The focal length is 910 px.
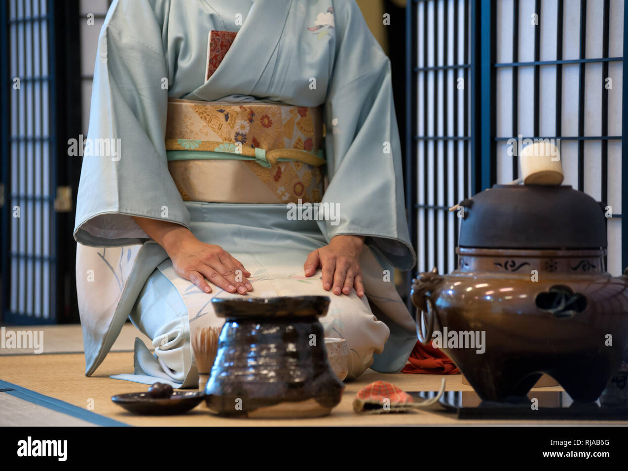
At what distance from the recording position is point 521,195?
184 cm

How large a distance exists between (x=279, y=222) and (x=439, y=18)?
2.02 m

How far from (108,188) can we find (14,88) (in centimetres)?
351

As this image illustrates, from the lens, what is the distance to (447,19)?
4.37 metres

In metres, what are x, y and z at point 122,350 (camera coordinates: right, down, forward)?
(-0.74, 0.44, 3.51)

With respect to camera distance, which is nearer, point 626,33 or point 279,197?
point 279,197

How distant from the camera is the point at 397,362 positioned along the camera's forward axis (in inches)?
112

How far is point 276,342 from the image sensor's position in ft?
5.75

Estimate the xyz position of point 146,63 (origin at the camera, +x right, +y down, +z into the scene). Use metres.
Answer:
(-0.49, -0.51, 2.68)

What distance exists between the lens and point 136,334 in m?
4.23

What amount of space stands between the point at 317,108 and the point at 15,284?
3534 millimetres

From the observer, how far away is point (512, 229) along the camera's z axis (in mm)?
1828

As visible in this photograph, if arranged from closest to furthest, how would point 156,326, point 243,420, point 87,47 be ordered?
point 243,420 → point 156,326 → point 87,47

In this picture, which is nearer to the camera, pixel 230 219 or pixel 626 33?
pixel 230 219

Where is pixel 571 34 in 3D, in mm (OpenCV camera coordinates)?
(1062, -830, 3768)

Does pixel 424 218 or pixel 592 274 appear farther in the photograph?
pixel 424 218

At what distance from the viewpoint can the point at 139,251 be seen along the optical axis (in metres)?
2.67

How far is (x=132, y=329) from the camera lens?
181 inches

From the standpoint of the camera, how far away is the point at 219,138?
8.87ft

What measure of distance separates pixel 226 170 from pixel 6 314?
11.7ft

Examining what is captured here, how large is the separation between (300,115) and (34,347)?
1.56 meters

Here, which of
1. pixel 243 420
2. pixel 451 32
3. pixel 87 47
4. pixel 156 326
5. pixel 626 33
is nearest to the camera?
pixel 243 420

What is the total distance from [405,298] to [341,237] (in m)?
2.67
